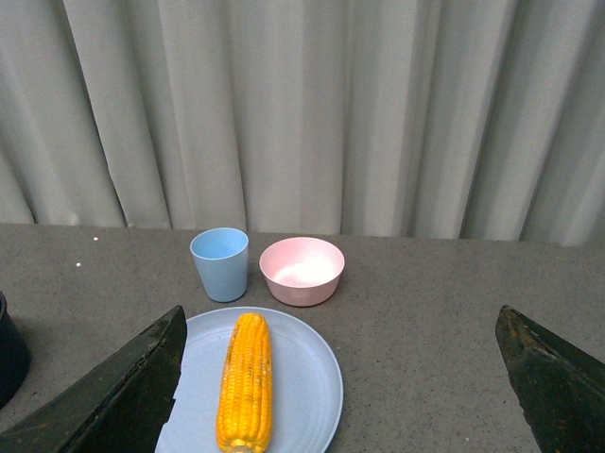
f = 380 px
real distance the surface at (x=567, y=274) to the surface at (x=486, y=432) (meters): 0.341
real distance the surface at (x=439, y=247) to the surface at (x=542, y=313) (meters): 0.186
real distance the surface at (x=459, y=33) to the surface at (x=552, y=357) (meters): 0.576
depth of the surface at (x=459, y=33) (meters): 0.532
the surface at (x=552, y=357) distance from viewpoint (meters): 0.077
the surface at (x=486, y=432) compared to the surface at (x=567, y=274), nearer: surface at (x=486, y=432)
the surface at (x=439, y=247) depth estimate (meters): 0.642
